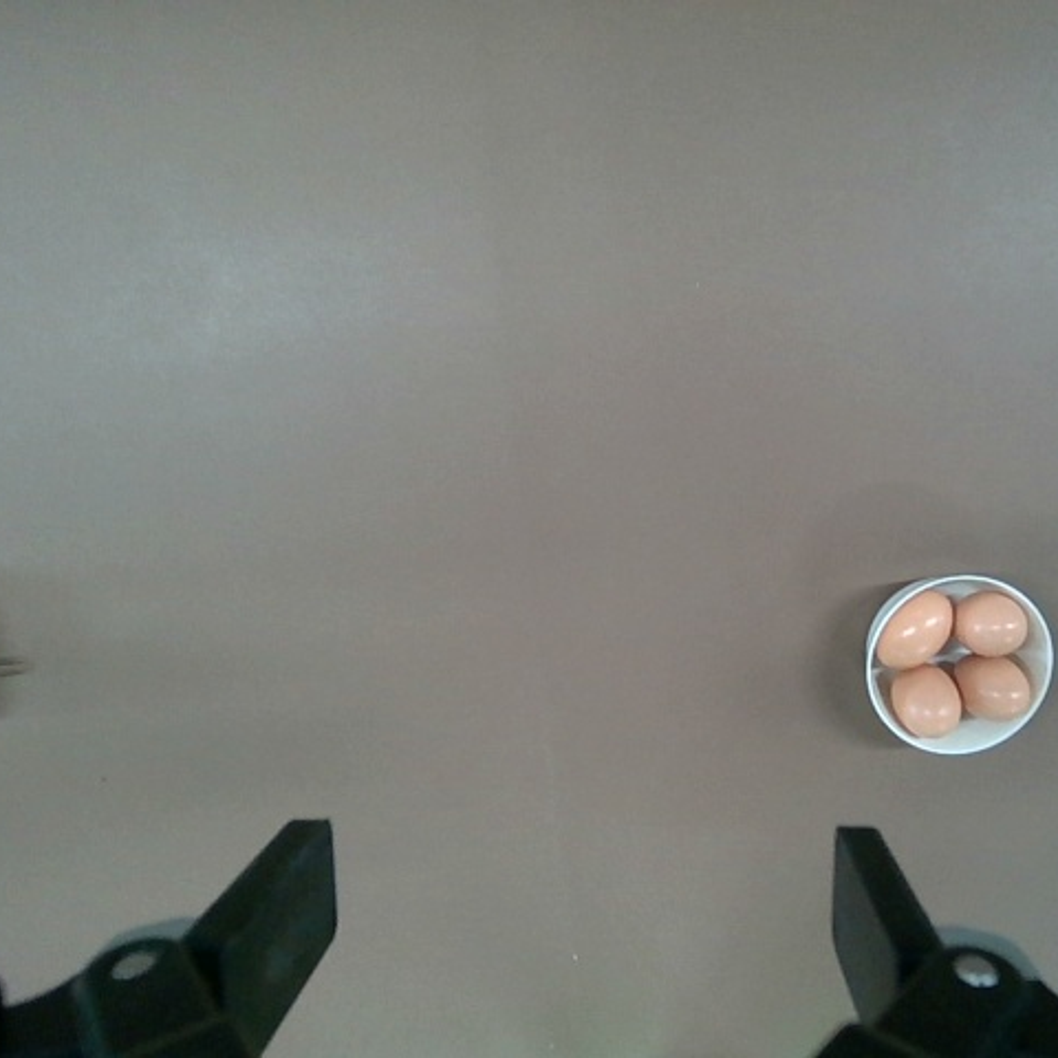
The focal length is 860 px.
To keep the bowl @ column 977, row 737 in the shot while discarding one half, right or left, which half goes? left
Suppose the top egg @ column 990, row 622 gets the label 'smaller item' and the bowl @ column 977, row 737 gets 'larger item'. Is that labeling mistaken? no
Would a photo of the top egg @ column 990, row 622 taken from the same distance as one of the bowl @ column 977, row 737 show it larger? no
